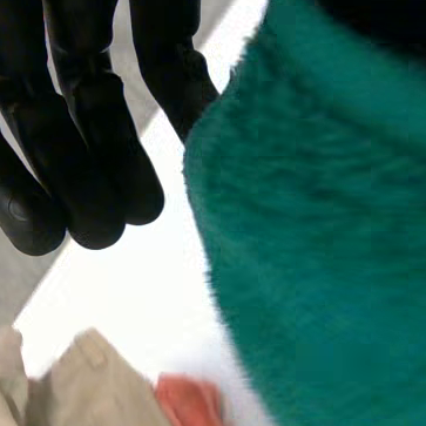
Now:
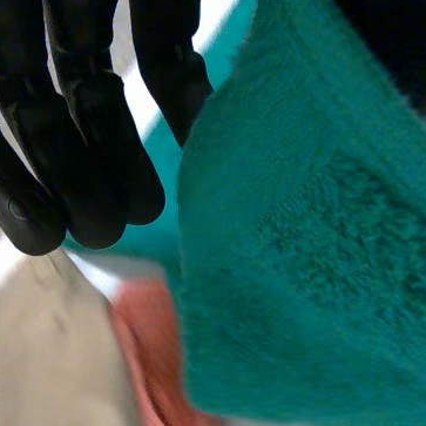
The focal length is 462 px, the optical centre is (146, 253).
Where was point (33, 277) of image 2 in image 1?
[85, 361]
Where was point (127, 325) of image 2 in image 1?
[170, 405]
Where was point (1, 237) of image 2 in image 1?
[26, 302]
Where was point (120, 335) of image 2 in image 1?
[168, 416]
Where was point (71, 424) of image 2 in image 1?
out of view
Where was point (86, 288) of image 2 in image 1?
[129, 370]
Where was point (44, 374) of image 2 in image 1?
out of view
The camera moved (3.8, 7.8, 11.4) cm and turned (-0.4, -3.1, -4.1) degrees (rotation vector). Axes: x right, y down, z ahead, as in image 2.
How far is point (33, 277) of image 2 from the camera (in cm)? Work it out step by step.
In image 1: (85, 361)
Lens distortion: small
Corrected for the turn = (85, 361) rotated by (0.4, 3.1, 4.1) degrees = (103, 353)
Shift in y = 353 − 277 = 76 px
Pixels from centre = 353 − 253 = 100 px
Depth = (focal length × move down − pixels from centre × move ahead) ÷ shift = (462 × 7.8 − 100 × 11.4) ÷ 76 = (3603.6 − 1140) ÷ 76 = 2463.6 ÷ 76 = 32.4 cm
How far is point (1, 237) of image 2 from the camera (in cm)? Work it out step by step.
In image 1: (26, 302)
Lens distortion: small
Corrected for the turn = (26, 302) rotated by (0.4, 3.1, 4.1) degrees = (49, 290)
Shift in y = 290 − 237 = 53 px
Pixels from centre = 290 − 253 = 37 px
Depth = (focal length × move down − pixels from centre × move ahead) ÷ shift = (462 × 7.8 − 37 × 11.4) ÷ 53 = (3603.6 − 421.8) ÷ 53 = 3181.8 ÷ 53 = 60.0 cm
